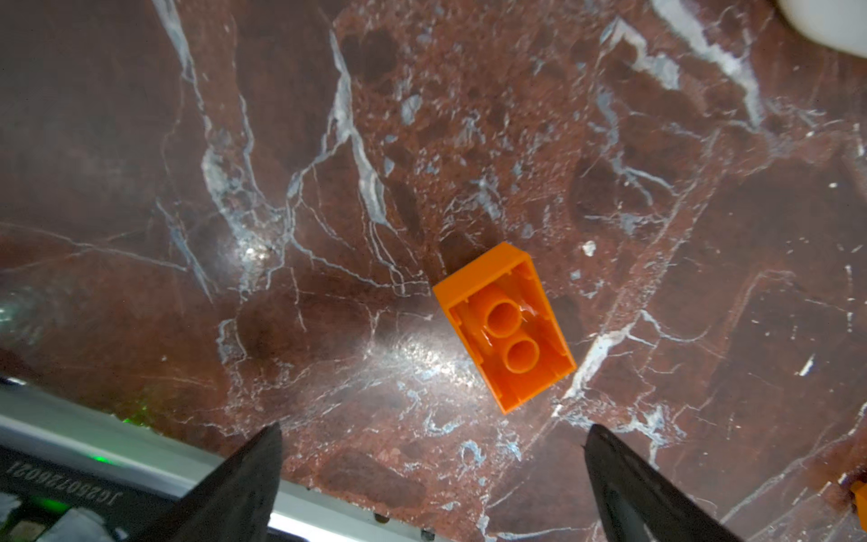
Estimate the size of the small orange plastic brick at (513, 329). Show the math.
Physical span ≈ 5.2 cm
Edge pixels: (473, 261), (547, 387)
Span in pixels = √((547 − 473)² + (387 − 261)²) = 146 px
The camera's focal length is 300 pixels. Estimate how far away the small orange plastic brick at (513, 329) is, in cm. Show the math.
Depth = focal length × physical span / span in pixels = 300 × 5.2 / 146 = 10.7 cm
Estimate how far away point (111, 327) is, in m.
0.102
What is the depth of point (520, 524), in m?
0.164
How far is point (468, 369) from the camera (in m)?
0.131
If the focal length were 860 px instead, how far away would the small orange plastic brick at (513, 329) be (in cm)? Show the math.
Depth = focal length × physical span / span in pixels = 860 × 5.2 / 146 = 30.6 cm
